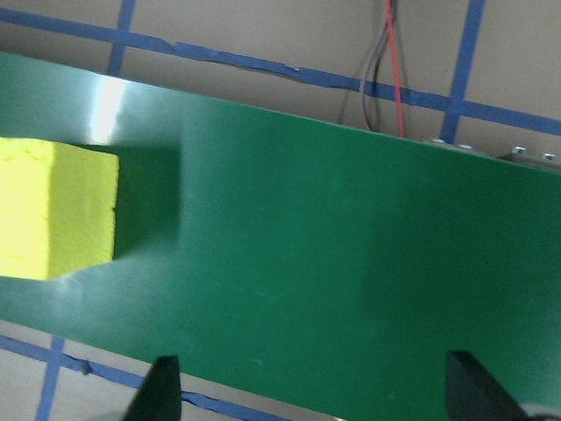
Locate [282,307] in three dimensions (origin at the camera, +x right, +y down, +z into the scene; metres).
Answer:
(0.001, 0.052, 0.235)

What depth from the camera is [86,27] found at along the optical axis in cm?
31.7

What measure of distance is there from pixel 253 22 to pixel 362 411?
254 millimetres

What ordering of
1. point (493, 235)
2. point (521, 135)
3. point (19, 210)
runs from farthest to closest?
point (521, 135) → point (493, 235) → point (19, 210)

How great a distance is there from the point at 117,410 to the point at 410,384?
0.709ft

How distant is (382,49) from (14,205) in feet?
0.776

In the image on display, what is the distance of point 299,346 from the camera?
0.233 metres

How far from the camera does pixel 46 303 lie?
24.8cm

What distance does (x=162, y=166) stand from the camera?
24.1 centimetres

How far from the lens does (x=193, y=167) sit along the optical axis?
239 millimetres

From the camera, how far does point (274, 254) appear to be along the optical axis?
0.773 feet

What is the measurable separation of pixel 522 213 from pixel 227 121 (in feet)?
0.525

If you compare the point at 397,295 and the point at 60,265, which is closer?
the point at 60,265

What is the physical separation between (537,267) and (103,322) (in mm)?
232

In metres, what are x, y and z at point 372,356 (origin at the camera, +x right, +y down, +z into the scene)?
(0.048, 0.076, 0.229)

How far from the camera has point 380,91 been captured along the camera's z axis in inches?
11.61

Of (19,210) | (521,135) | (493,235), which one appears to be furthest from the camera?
(521,135)

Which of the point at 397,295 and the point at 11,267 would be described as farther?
the point at 397,295

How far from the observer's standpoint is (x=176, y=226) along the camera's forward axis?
0.241 meters

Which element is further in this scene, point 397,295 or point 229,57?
point 229,57

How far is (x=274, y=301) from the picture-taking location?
235 millimetres

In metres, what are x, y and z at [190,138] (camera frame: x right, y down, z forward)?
(-0.050, -0.039, 0.239)

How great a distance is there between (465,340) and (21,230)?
0.717 ft
